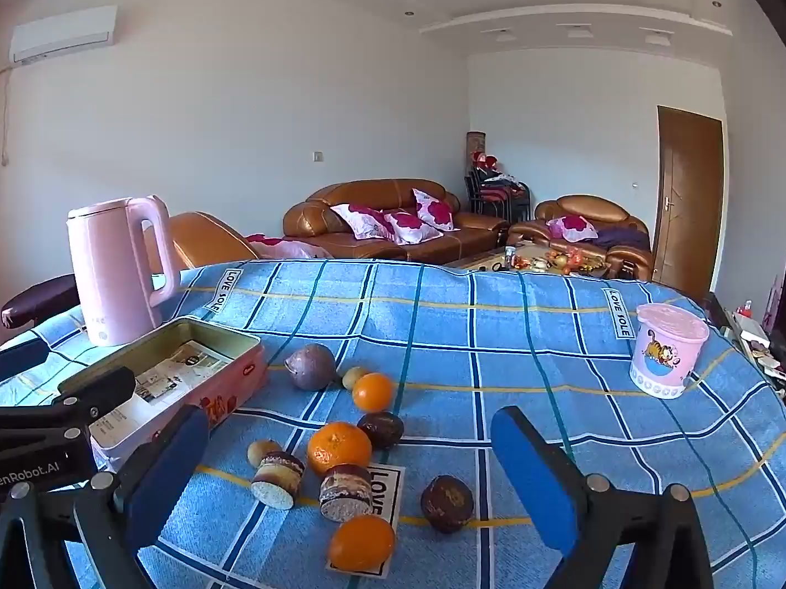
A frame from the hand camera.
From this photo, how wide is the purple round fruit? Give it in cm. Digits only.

4.7

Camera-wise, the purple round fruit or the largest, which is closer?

largest

